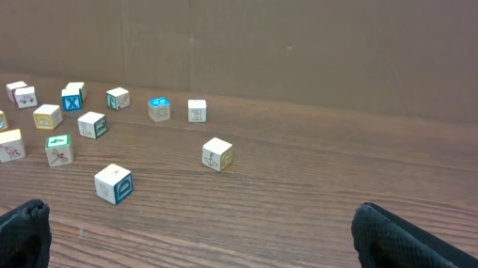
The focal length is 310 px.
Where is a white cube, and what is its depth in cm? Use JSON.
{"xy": [215, 149], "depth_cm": 40.6}
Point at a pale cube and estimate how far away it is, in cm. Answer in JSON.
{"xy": [58, 146], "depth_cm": 40.1}
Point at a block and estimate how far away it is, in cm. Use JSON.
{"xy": [113, 181], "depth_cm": 34.1}
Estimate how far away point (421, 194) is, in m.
0.378
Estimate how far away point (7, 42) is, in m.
0.722
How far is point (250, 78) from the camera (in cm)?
61.8
